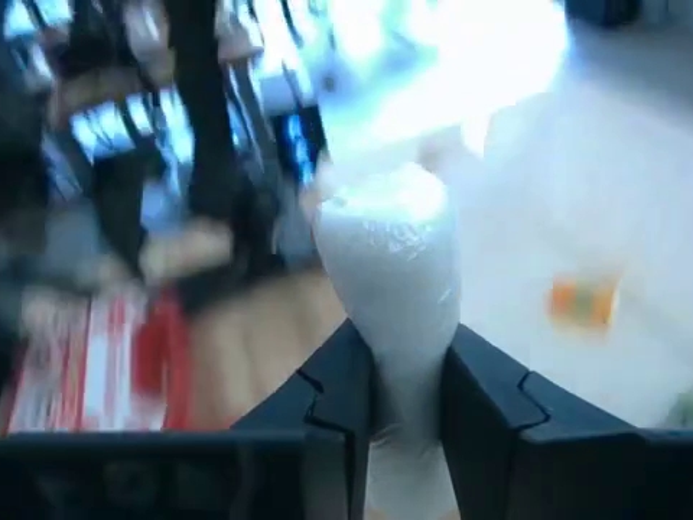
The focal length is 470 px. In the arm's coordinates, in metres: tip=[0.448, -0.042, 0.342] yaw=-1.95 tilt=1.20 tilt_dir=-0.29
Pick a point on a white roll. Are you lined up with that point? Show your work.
White roll: at (387, 275)
Going straight down, the gripper lands at: (411, 341)
Error right in the picture ≈ 0.000 m
Error up in the picture ≈ -0.013 m, after correcting for the viewing angle (in raw pixels, the point is above the landing spot)
Picture right, in the arm's axes = (cos(yaw), sin(yaw)) = (cos(-1.95), sin(-1.95)) = (-0.370, -0.929)
Picture up, in the arm's axes = (-sin(yaw), cos(yaw)) = (0.929, -0.370)
Move = error right × picture right + error up × picture up = 0.000 × (-0.370, -0.929) + (-0.013) × (0.929, -0.370) = (-0.012, 0.005) m
New position = tip + move = (0.448, -0.042) + (-0.012, 0.005) = (0.436, -0.037) m
Distance to move = √((-0.012)² + 0.005²) = 0.013 m
Lined up (within 0.02 m)? 0.013 < 0.02, so yes
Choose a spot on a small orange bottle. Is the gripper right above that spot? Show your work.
Small orange bottle: at (582, 301)
Going straight down, the gripper lands at: (411, 341)
Error right in the picture ≈ 0.153 m
Error up in the picture ≈ 0.271 m
Picture right, in the arm's axes = (cos(yaw), sin(yaw)) = (cos(-1.95), sin(-1.95)) = (-0.370, -0.929)
Picture up, in the arm's axes = (-sin(yaw), cos(yaw)) = (0.929, -0.370)
Move = error right × picture right + error up × picture up = 0.153 × (-0.370, -0.929) + 0.271 × (0.929, -0.370) = (0.195, -0.242) m
New position = tip + move = (0.448, -0.042) + (0.195, -0.242) = (0.643, -0.284) m
Distance to move = √(0.195² + (-0.242)²) = 0.311 m
Lined up (within 0.02 m)? 0.311 ≥ 0.02, so no
